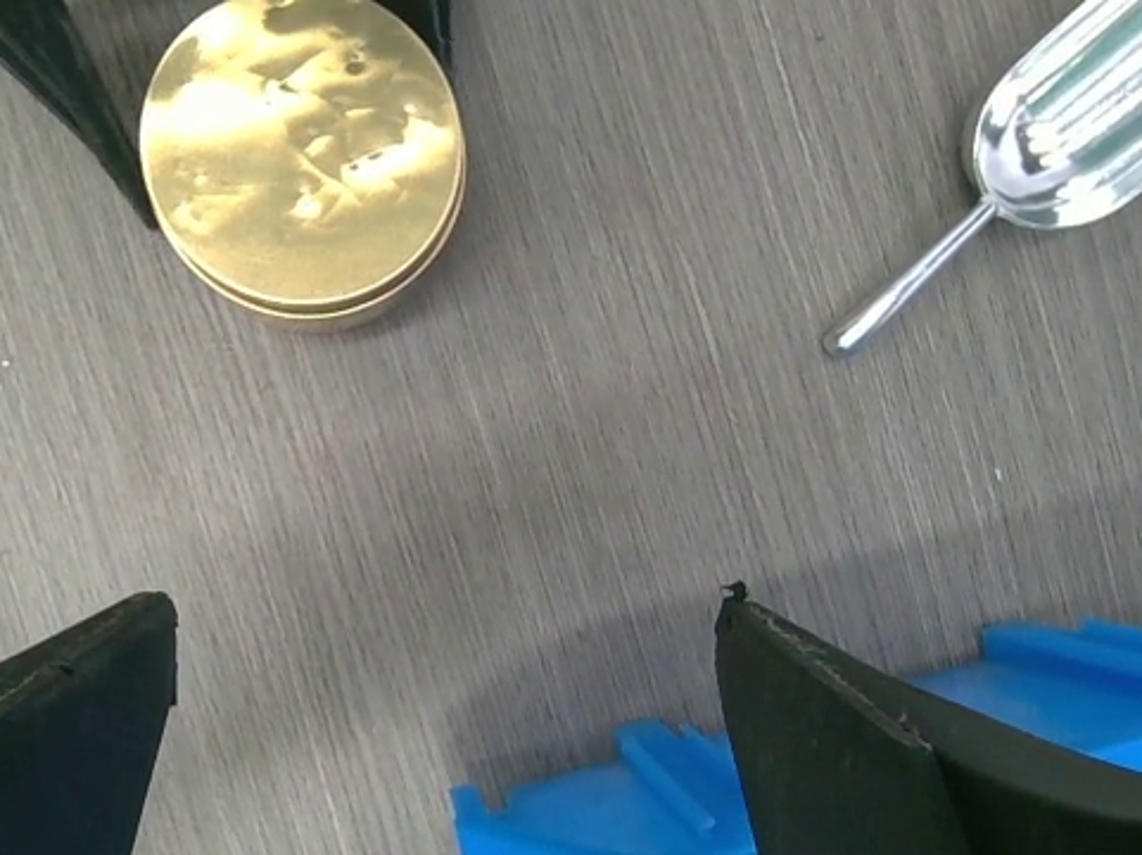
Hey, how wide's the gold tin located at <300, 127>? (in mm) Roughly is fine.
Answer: 84 millimetres.
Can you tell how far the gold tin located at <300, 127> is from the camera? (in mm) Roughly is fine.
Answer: 234 millimetres.
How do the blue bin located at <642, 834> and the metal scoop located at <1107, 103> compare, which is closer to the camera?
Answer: The blue bin.
